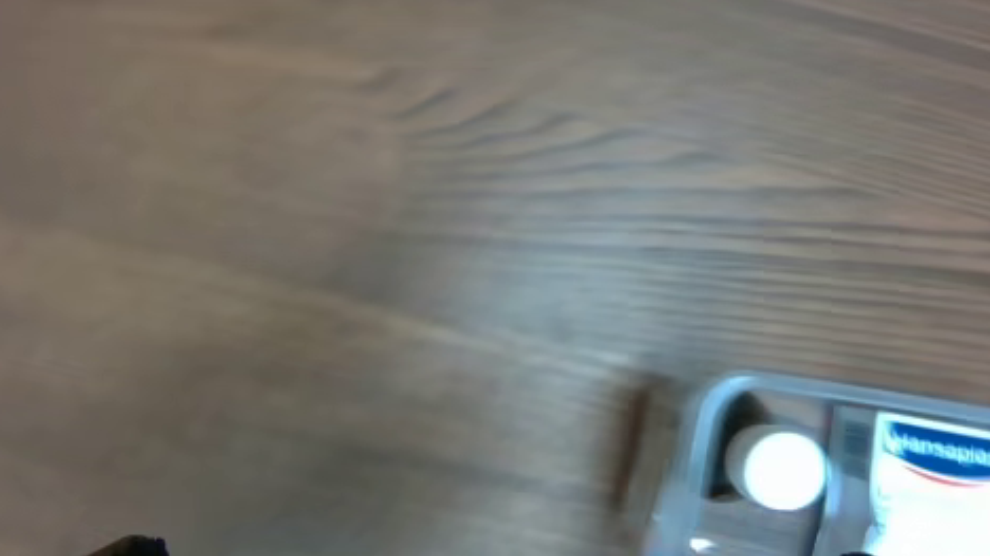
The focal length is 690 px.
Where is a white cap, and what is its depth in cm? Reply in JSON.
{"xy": [777, 459], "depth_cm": 25.4}
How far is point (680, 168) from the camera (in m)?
0.37
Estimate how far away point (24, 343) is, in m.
0.34
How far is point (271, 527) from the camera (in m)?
0.35
